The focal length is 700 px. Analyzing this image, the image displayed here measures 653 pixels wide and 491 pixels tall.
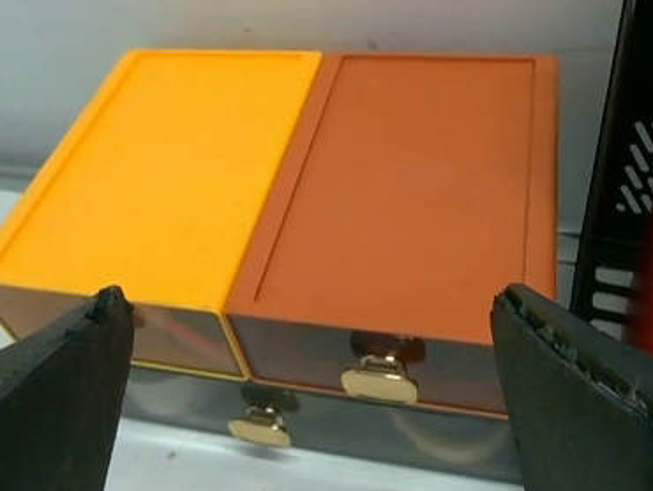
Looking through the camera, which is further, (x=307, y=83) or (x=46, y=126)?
(x=46, y=126)

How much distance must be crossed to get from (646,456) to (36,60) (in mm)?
639

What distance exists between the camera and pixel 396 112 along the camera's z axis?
17.26 inches

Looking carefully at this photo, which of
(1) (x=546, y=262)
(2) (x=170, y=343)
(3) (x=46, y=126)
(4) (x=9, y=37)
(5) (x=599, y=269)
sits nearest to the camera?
(1) (x=546, y=262)

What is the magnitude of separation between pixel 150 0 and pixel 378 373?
351 millimetres

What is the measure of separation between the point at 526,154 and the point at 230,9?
25.5 cm

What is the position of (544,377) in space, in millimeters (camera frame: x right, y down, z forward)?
(36, 21, 116)

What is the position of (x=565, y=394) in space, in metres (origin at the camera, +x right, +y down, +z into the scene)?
(0.036, 0.022, 0.107)

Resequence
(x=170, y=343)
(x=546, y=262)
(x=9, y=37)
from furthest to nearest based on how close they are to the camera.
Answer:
(x=9, y=37), (x=170, y=343), (x=546, y=262)

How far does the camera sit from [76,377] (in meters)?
0.114

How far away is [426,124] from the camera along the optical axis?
0.427 m

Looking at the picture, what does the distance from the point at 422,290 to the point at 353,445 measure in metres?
0.142

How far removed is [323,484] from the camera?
0.452 metres

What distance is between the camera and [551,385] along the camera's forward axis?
11.3cm

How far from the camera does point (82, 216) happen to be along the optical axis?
416 millimetres

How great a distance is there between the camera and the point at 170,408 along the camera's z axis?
1.537 feet

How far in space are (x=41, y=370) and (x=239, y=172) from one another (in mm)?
328

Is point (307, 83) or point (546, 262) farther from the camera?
point (307, 83)

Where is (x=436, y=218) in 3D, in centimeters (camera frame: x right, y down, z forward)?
(6.0, -1.5, 37.8)

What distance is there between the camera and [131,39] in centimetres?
56.4

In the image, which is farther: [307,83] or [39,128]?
[39,128]

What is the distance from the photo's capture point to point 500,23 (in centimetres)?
46.3

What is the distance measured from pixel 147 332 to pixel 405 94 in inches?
8.62
